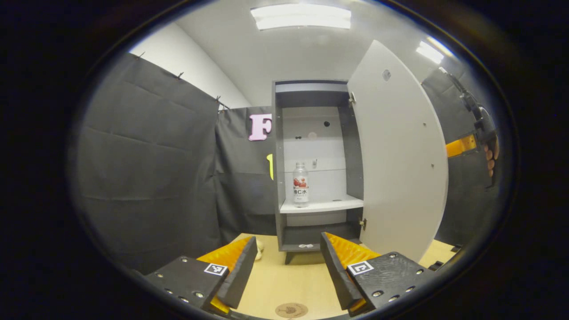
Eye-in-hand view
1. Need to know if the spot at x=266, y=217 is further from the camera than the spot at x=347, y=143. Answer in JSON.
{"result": true}
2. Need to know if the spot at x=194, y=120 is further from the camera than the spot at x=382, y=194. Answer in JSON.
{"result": true}
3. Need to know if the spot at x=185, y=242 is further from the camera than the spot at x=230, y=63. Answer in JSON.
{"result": false}
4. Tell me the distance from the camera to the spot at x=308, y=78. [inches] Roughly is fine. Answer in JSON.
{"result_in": 24}
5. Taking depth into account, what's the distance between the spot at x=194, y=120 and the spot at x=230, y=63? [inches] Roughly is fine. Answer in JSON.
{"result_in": 68}
